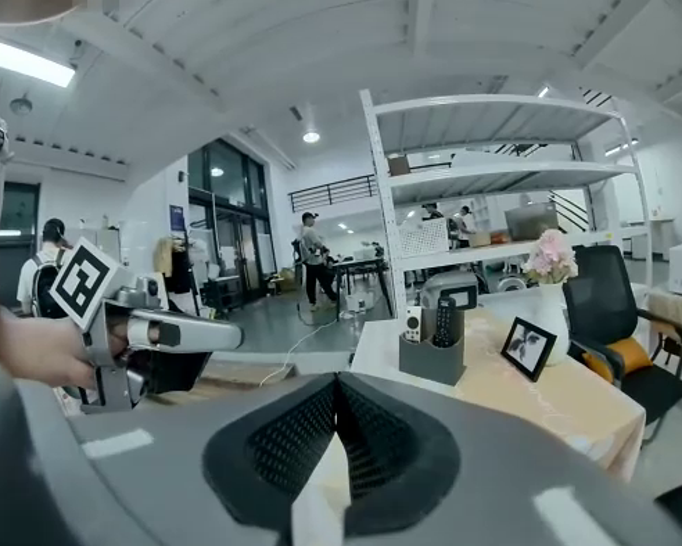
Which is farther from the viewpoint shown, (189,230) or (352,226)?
(352,226)

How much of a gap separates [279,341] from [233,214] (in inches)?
155.48

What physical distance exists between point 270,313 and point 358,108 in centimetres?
519.9

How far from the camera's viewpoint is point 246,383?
5.155ft

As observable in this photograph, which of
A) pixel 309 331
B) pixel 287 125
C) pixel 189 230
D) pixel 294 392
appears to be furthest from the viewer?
pixel 287 125

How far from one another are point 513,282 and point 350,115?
5401mm

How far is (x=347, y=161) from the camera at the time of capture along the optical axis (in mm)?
6326

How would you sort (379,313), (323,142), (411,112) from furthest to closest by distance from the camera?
(323,142) → (379,313) → (411,112)

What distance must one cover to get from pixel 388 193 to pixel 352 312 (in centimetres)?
208.6

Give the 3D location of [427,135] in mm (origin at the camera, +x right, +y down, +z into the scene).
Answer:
(610, -966, 1258)

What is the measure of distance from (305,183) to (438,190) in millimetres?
6106

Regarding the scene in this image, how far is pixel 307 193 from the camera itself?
6.568m

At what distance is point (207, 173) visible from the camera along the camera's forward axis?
4.032 m

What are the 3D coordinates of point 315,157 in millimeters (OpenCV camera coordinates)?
(-846, -3849, 6427)

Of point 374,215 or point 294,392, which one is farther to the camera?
point 374,215

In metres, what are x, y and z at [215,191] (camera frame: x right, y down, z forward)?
(-2.914, -1.886, 4.275)

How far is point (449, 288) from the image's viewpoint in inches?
44.73

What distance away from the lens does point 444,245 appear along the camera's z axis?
4.073ft

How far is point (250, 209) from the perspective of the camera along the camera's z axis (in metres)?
5.309

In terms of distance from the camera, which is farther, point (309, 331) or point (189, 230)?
point (189, 230)

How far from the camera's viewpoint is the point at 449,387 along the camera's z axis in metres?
0.423

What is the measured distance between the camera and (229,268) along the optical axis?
4456mm

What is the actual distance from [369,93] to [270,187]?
574.8cm
